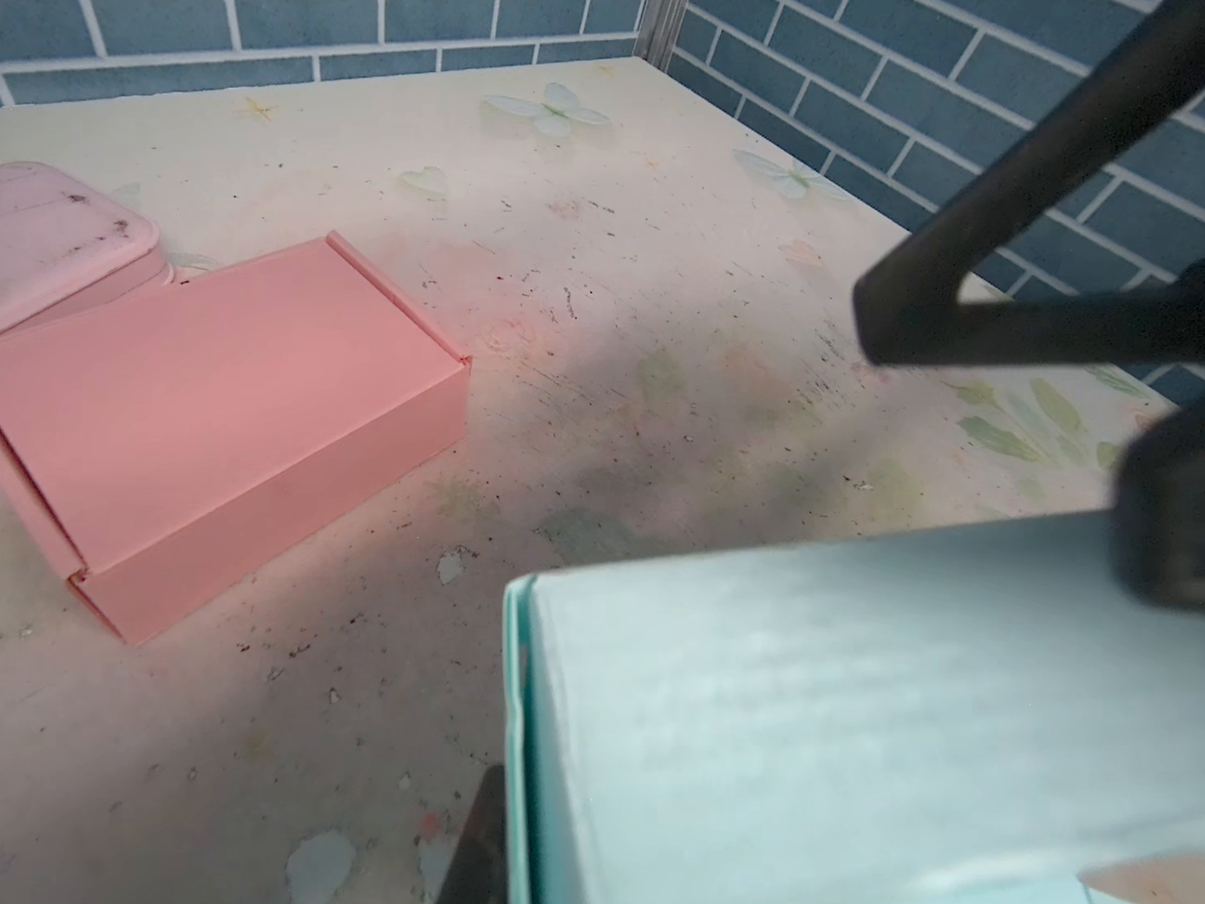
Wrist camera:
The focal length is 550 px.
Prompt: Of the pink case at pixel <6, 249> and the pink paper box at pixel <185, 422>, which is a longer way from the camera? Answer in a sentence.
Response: The pink case is further away.

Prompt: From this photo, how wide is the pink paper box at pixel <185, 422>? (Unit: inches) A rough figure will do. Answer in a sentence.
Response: That'd be about 4 inches.

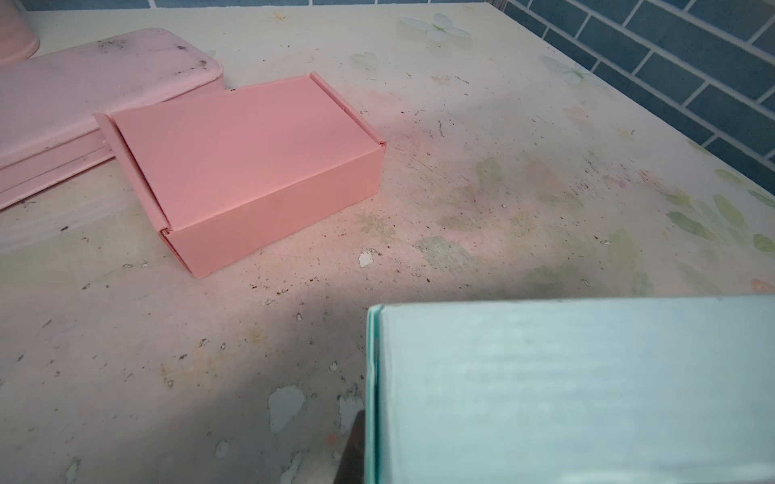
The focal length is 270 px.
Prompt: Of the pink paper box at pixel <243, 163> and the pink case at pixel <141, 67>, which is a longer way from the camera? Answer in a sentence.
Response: The pink case is further away.

